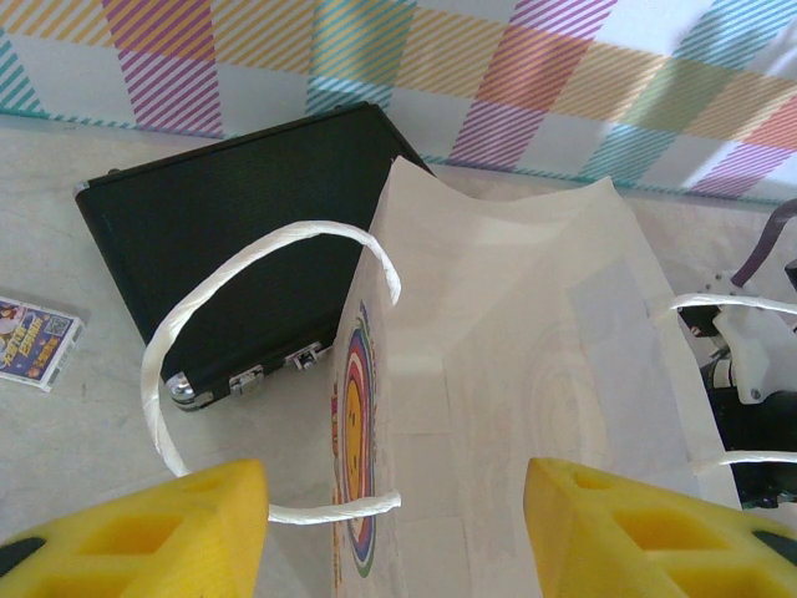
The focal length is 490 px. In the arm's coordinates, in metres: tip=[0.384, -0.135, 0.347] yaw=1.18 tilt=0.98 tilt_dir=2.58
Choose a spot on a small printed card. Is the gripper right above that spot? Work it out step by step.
Small printed card: at (31, 343)
Where the gripper would land: (350, 512)
Error right in the picture ≈ -0.211 m
Error up in the picture ≈ 0.142 m
Picture right, in the arm's axes = (cos(yaw), sin(yaw)) = (cos(1.18), sin(1.18)) = (0.381, 0.925)
Picture up, in the arm's axes = (-sin(yaw), cos(yaw)) = (-0.925, 0.381)
Move = error right * picture right + error up * picture up = -0.211 * (0.381, 0.925) + 0.142 * (-0.925, 0.381) = (-0.212, -0.141) m
New position = tip + move = (0.384, -0.135) + (-0.212, -0.141) = (0.172, -0.276) m
Length of the move = sqrt((-0.212)^2 + (-0.141)^2) = 0.255 m
Lined up (within 0.02 m)? 0.255 >= 0.02, so no
